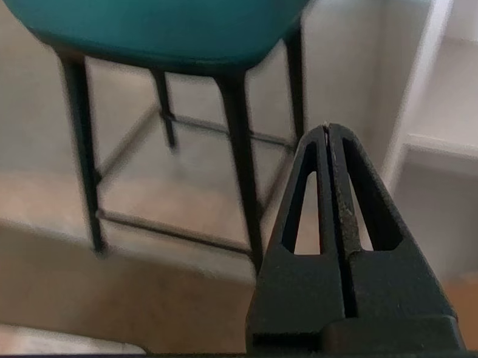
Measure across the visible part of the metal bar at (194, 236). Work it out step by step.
Actual size: about 33.3 cm
Opposite edges: (98, 213), (249, 250)
Size in the image = sqrt((249 - 98)^2 + (250 - 213)^2) = 155 px
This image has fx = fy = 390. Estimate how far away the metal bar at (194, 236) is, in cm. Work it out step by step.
Distance from the camera = focal length * actual size / size in the image = 390 * 33.3 / 155 = 83.8 cm
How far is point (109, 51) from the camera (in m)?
0.50
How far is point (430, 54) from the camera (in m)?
0.46
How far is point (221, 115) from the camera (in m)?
1.31
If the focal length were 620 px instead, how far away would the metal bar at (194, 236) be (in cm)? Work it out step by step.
Distance from the camera = focal length * actual size / size in the image = 620 * 33.3 / 155 = 133.2 cm
